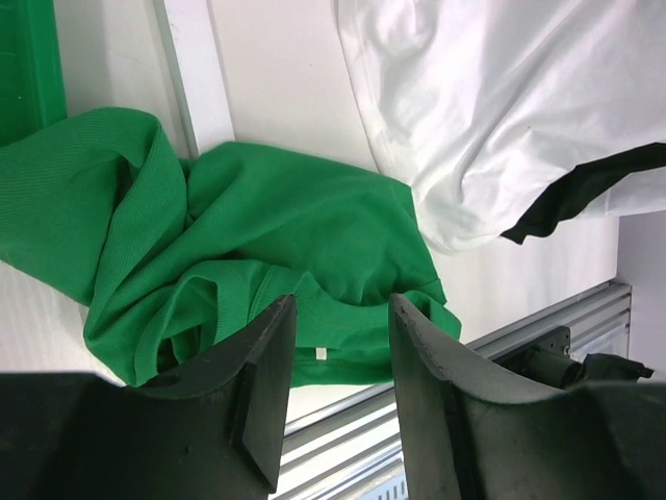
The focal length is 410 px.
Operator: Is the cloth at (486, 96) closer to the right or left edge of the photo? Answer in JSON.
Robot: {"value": "right"}
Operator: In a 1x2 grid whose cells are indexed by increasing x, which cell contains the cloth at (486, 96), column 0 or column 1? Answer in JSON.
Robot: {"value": "column 1"}
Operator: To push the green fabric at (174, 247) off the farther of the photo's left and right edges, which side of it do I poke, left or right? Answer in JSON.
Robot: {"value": "left"}
